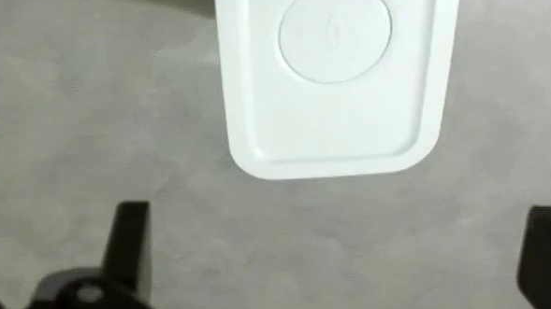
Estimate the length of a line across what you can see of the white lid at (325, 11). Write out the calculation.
True size ≈ 10.5 cm
Edge pixels: (217, 19), (457, 3)
Size in pixels = √((457 − 217)² + (19 − 3)²) = 241 px
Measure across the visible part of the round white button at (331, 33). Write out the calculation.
True size ≈ 5.0 cm
Edge pixels: (280, 33), (390, 33)
Size in pixels = 390 − 280 = 110 px
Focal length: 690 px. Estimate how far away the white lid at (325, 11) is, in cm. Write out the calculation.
Distance from the camera = focal length × true size ÷ size in pixels = 690 × 10.5 ÷ 241 = 30.1 cm
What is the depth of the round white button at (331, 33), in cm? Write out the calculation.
Distance from the camera = focal length × true size ÷ size in pixels = 690 × 5.0 ÷ 110 = 31.4 cm
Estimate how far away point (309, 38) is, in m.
0.309
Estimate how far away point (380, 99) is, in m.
0.328
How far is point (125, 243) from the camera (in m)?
0.135
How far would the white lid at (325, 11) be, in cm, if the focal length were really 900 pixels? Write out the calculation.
Distance from the camera = focal length × true size ÷ size in pixels = 900 × 10.5 ÷ 241 = 39.2 cm
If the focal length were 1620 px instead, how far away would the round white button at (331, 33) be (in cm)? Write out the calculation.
Distance from the camera = focal length × true size ÷ size in pixels = 1620 × 5.0 ÷ 110 = 73.6 cm
